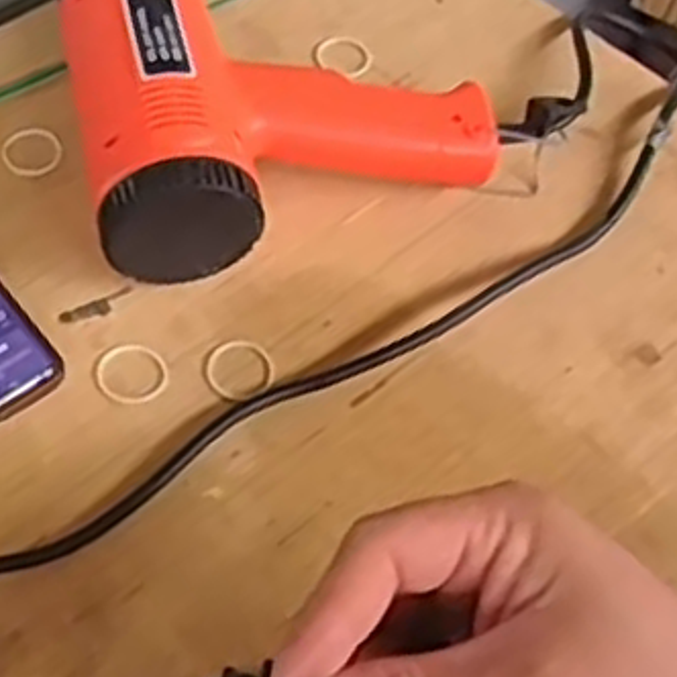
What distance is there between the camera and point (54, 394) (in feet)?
1.638

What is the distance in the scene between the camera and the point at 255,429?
505mm

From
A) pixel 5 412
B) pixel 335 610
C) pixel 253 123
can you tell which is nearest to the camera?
pixel 335 610

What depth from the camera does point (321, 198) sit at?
580 millimetres

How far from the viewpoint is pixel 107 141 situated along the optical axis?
0.507m

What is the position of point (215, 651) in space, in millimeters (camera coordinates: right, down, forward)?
(-45, 111, 453)

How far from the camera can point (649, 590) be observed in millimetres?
360

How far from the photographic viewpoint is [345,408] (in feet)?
1.694

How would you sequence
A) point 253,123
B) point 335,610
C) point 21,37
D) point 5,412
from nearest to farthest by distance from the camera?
point 335,610
point 5,412
point 253,123
point 21,37

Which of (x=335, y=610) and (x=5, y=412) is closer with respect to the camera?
(x=335, y=610)

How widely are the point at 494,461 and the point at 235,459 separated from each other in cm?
10.3

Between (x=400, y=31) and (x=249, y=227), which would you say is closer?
(x=249, y=227)

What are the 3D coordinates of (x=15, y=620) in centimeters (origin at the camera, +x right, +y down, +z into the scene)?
(-11.8, 10.2, 45.2)

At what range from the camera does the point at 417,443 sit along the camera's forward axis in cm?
51.2

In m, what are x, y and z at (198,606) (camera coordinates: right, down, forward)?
(-0.052, 0.097, 0.462)

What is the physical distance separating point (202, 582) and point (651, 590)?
174 mm

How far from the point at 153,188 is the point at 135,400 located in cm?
8.8

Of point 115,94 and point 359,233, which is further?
point 359,233

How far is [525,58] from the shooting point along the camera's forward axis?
644 mm

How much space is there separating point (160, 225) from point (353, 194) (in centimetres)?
12.2

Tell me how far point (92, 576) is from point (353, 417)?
12.4 centimetres

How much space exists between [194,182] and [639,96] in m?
0.264

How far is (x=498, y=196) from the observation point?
59.0 centimetres
